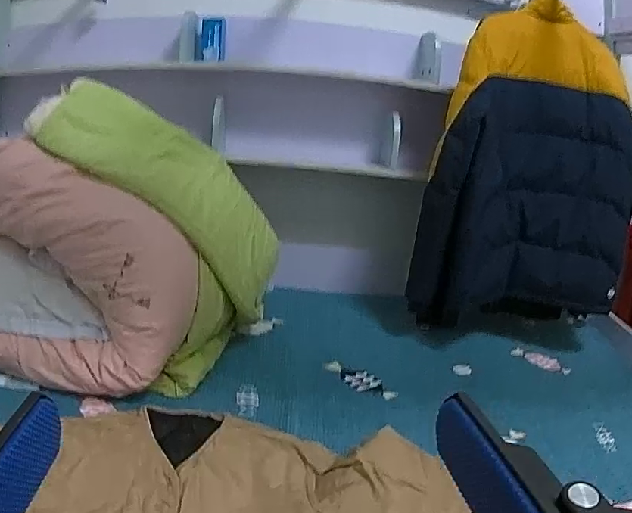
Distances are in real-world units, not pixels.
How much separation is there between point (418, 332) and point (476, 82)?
652 mm

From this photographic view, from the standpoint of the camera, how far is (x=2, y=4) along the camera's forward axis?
3.468ft

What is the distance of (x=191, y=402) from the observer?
0.834 m

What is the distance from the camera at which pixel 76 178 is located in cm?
78.2

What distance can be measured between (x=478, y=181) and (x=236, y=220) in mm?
535

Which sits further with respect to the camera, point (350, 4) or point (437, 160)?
point (350, 4)

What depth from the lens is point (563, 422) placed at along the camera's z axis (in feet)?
2.834

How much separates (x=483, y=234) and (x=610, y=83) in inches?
20.82

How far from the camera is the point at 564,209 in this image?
1.039m

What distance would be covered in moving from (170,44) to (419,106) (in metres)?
0.717

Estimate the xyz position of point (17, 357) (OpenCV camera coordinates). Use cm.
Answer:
(-55.7, 19.1, 73.7)

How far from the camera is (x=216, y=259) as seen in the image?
2.944 ft

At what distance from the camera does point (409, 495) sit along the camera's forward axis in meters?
0.593

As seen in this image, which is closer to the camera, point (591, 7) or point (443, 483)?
point (443, 483)

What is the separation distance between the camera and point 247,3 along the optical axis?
1189 millimetres

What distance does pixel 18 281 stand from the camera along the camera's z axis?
0.768m

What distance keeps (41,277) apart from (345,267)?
0.883 m

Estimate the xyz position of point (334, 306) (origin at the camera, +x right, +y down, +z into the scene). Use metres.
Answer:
(0.055, 0.143, 1.343)

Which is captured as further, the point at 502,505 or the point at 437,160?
the point at 437,160

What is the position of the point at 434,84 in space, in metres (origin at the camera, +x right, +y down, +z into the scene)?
(0.315, -0.440, 1.130)

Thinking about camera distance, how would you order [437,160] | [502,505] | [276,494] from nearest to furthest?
1. [502,505]
2. [276,494]
3. [437,160]

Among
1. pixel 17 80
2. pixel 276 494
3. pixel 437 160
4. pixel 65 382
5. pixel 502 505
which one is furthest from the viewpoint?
pixel 17 80

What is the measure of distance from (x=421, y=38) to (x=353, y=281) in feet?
2.458
